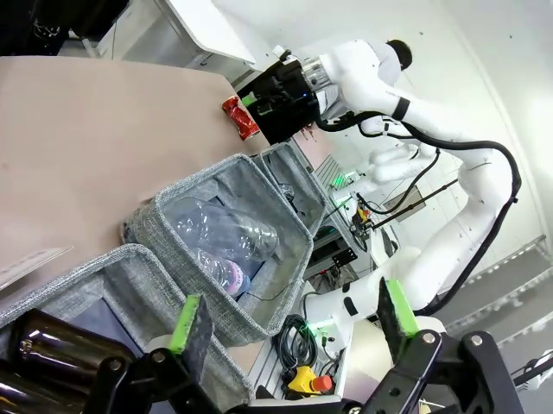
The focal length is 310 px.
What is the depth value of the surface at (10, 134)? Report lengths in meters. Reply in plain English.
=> The distance from the camera to the surface at (10, 134) is 0.272 meters.
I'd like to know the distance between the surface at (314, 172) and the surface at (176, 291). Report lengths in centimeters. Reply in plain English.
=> The distance of the surface at (314, 172) from the surface at (176, 291) is about 164.3 centimeters.
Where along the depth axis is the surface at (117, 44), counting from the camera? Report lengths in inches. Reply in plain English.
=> The camera is separated from the surface at (117, 44) by 63.0 inches.
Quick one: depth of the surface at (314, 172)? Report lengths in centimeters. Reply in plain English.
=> The depth of the surface at (314, 172) is 188.3 centimeters.
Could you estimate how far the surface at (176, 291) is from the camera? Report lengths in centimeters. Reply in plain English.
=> From where the picture was taken, the surface at (176, 291) is about 30.4 centimeters away.
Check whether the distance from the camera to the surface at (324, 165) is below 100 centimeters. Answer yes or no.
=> No
